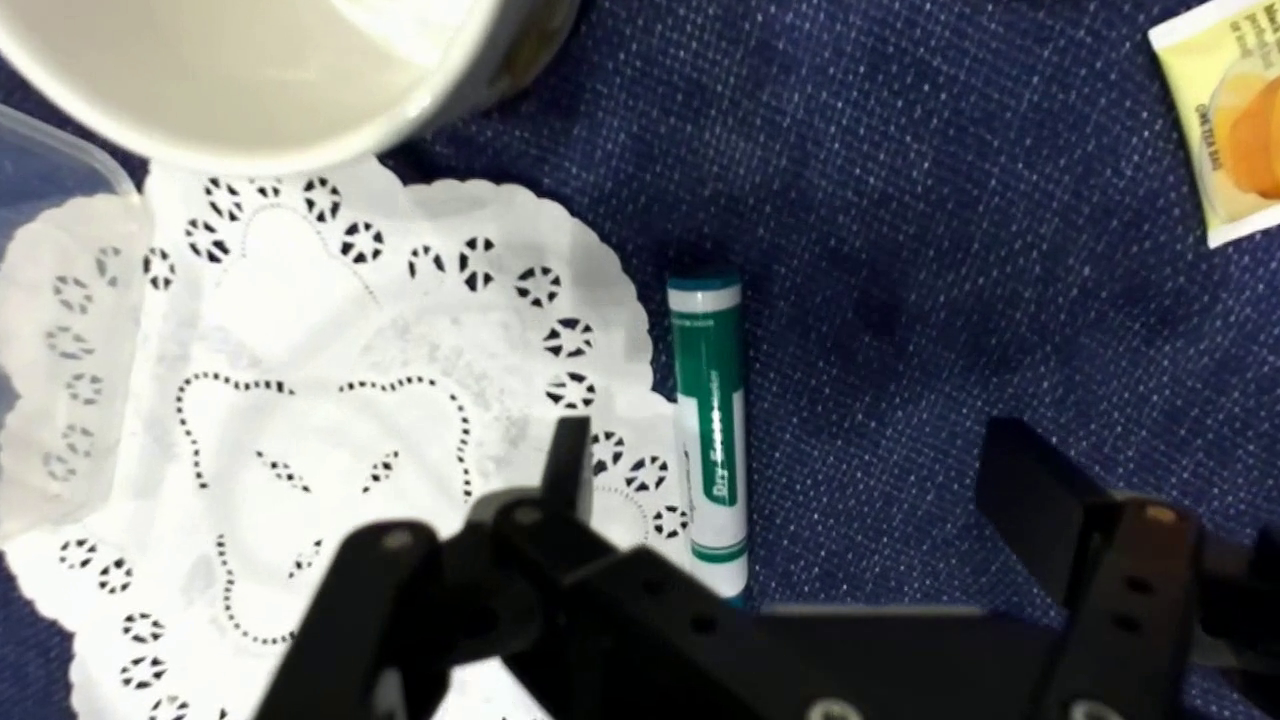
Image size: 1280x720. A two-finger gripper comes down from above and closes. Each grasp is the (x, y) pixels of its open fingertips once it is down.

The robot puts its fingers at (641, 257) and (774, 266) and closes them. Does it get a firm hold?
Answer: No

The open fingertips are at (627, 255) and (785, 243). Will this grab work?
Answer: No

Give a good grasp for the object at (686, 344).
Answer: [[638, 430], [784, 430]]

